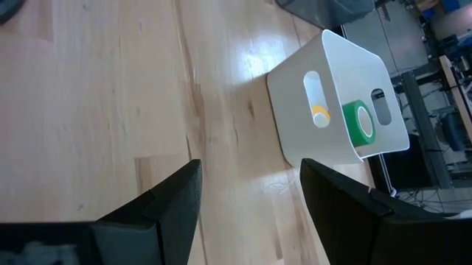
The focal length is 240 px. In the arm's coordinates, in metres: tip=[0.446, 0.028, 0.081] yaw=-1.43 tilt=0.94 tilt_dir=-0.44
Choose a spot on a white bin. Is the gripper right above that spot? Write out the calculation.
White bin: at (341, 71)
Going straight down, the gripper lands at: (173, 194)
Error right in the picture ≈ 0.236 m
Error up in the picture ≈ 0.198 m
Picture right, in the arm's axes = (cos(yaw), sin(yaw)) = (cos(-1.43), sin(-1.43)) = (0.140, -0.990)
Picture up, in the arm's axes = (-sin(yaw), cos(yaw)) = (0.990, 0.140)
Move = error right × picture right + error up × picture up = 0.236 × (0.140, -0.990) + 0.198 × (0.990, 0.140) = (0.229, -0.206) m
Goal = tip + move = (0.446, 0.028) + (0.229, -0.206) = (0.675, -0.178) m
Length of the move = √(0.229² + (-0.206)²) = 0.308 m
Lined up (within 0.02 m)? 0.308 ≥ 0.02, so no
